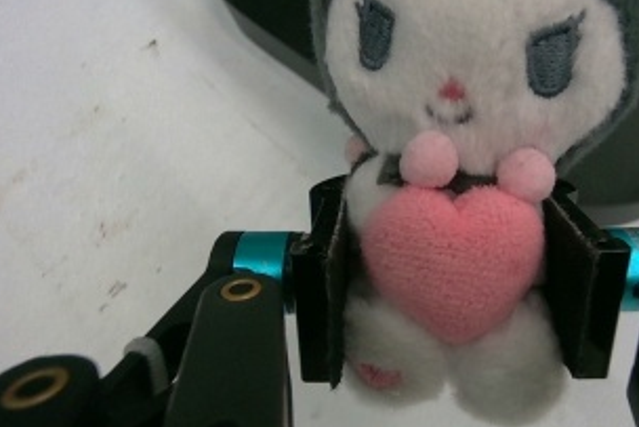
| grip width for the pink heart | 1.1 in. |
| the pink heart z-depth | 2.9 in. |
